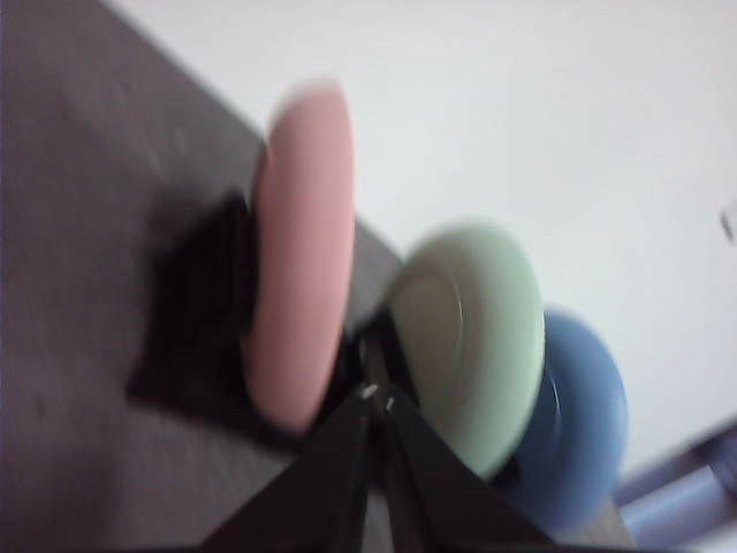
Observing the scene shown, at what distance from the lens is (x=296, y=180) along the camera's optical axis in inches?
8.65

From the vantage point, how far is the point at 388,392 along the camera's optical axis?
119mm

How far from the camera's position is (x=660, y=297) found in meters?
1.039

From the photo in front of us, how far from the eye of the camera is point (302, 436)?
0.324 m

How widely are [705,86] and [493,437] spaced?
733 millimetres

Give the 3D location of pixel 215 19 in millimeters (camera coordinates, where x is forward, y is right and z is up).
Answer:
(627, -192, 308)

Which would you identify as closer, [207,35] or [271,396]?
[271,396]

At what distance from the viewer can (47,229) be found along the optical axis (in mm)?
292

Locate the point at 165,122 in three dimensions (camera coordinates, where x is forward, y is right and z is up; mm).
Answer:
(490, -198, 144)

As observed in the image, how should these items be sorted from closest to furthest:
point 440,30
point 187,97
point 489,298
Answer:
1. point 489,298
2. point 187,97
3. point 440,30

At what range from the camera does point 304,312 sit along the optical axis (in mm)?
211

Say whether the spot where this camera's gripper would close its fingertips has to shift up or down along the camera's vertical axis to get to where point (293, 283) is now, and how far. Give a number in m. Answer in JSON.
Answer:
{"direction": "up", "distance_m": 0.027}

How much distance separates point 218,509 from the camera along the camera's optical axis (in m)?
0.268

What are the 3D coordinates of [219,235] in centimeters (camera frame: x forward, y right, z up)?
(31.2, -9.4, 2.5)

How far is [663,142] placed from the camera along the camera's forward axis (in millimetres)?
816

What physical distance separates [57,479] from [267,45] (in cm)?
57.8

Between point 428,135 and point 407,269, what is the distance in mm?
416

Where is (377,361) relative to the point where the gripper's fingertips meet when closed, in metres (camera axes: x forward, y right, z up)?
(0.272, -0.001, -0.034)

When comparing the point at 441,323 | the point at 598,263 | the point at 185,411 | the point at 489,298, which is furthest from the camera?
the point at 598,263

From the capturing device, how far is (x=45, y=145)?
334 millimetres

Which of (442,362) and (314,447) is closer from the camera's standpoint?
(314,447)

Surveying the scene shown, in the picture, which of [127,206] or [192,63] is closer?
[127,206]

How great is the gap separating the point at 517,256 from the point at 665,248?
761 millimetres

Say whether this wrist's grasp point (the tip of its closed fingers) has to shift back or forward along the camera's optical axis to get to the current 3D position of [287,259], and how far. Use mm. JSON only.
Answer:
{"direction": "forward", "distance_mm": 92}

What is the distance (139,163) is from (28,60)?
10.0cm

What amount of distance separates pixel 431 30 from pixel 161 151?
1.318 ft

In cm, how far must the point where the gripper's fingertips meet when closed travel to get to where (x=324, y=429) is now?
2.6
